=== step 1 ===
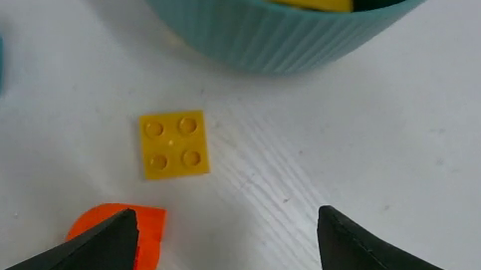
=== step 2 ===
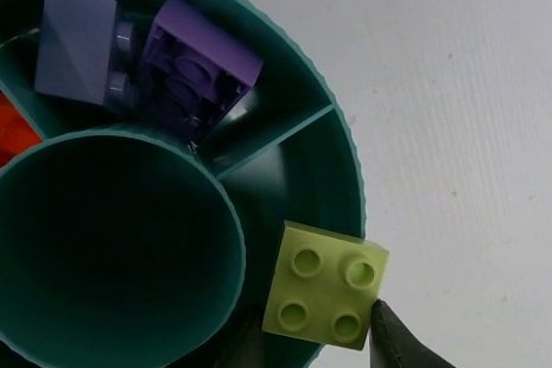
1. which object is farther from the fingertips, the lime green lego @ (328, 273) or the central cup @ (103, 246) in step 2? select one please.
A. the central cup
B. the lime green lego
A.
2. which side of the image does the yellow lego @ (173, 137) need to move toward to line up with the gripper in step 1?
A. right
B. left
A.
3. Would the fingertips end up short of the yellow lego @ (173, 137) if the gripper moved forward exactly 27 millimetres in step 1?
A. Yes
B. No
A.
